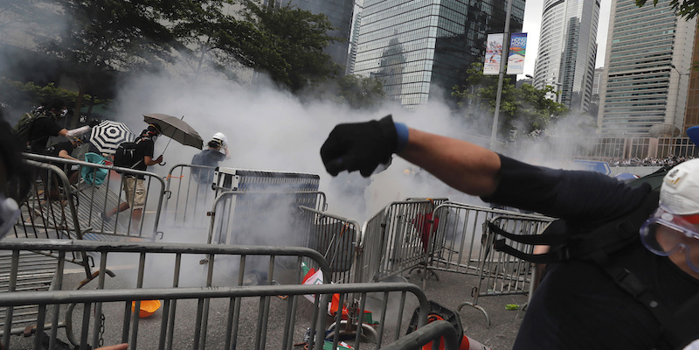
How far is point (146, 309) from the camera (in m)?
3.507
